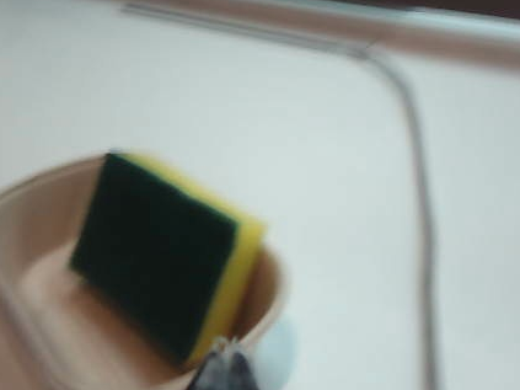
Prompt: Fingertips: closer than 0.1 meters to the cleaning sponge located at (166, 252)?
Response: no

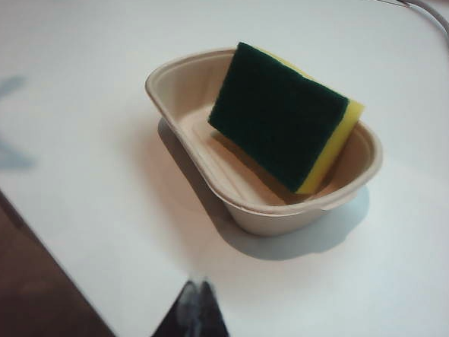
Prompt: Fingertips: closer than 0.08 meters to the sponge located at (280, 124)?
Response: no

